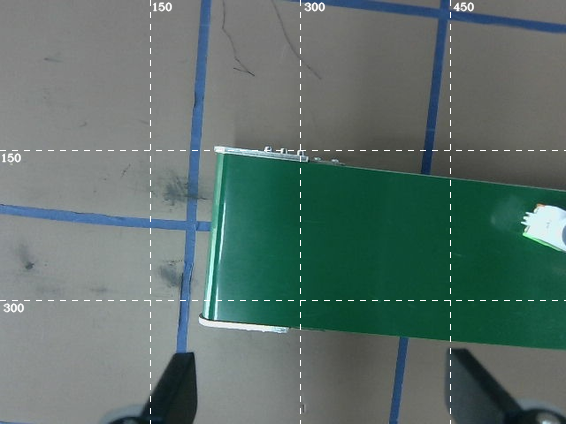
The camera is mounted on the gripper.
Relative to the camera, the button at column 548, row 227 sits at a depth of 36.6 cm.
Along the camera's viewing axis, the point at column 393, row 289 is 37.2 cm out.
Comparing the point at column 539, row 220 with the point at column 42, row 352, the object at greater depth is the point at column 42, row 352.
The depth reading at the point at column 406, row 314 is 37.4 cm.
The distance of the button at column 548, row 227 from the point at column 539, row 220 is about 1.0 cm.
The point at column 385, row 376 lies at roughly 45.4 cm from the camera.
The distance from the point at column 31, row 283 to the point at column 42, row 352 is 7.5 cm.
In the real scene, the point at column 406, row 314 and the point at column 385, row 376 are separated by 12.1 cm, point to point.
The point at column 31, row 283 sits 42.7 cm from the camera.
